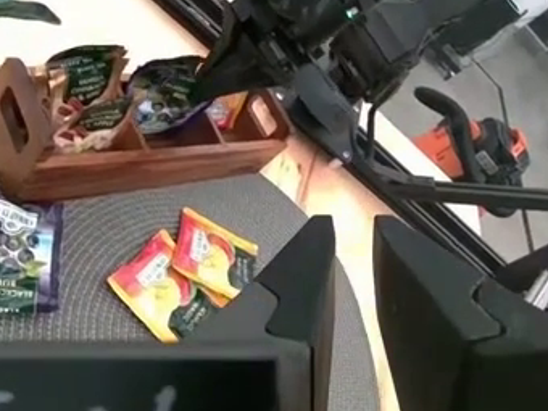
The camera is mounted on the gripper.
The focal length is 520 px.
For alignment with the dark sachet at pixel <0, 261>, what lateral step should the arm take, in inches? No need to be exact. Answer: For the dark sachet at pixel <0, 261>: 8 in to the left.
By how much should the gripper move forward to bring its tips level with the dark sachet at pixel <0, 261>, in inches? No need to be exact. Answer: That'd be 7 in.
